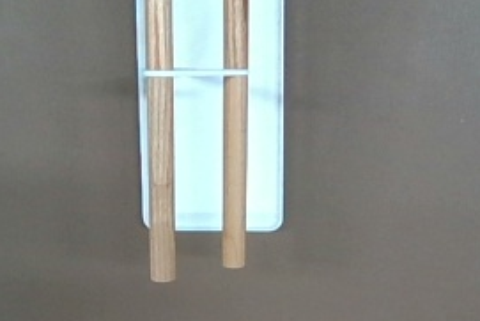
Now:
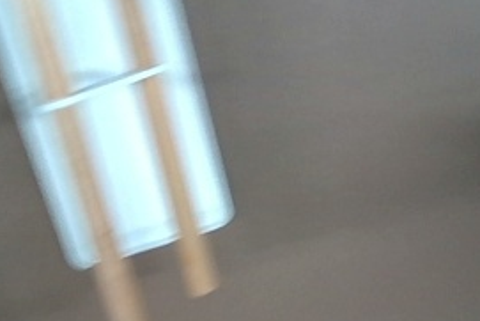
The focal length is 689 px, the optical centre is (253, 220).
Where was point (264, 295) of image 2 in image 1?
[294, 302]
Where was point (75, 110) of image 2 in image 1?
[167, 82]
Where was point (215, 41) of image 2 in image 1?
[308, 73]
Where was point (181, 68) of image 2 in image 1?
[273, 87]
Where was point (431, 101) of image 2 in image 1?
out of view
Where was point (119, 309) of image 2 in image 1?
[157, 251]
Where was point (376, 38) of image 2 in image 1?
[450, 105]
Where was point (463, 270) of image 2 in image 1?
out of view
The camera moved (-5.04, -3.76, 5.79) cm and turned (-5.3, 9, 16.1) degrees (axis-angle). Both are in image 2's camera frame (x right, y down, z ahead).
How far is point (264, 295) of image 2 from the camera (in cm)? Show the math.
Same point in image 1: (294, 302)
Lens distortion: small
With the camera's turn undone = (294, 302) rotated by (5.3, -9, -16.1) degrees = (199, 239)
Parallax in x = 199 - 264 = -65 px
Pixels from centre = 199 - 253 = -54 px
Depth = (focal length * move right - pixels from centre * move ahead) / parallax = (689 * (-5.04) - (-54) * 5.79) / (-65) = (-3472.56 - (-312.66)) / (-65) = -3159.9 / (-65) = 48.6 cm
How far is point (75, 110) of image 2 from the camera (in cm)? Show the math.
Same point in image 1: (167, 82)
Lens distortion: small
With the camera's turn undone = (167, 82) rotated by (5.3, -9, -16.1) degrees = (5, 56)
Parallax in x = 5 - 75 = -70 px
Pixels from centre = 5 - 253 = -248 px
Depth = (focal length * move right - pixels from centre * move ahead) / parallax = (689 * (-5.04) - (-248) * 5.79) / (-70) = (-3472.56 - (-1435.92)) / (-70) = -2036.64 / (-70) = 29.1 cm
